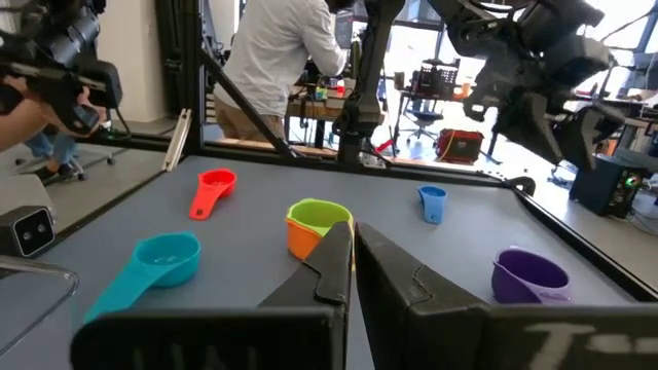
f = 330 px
Q: If the robot's rightward approach in the camera view was meant to end in line with the blue handle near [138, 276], which error did it make, stopped short or overshot?
A: overshot
Q: From the camera's view, which way, left or right, would the gripper need to slide to meet the blue handle?
A: left
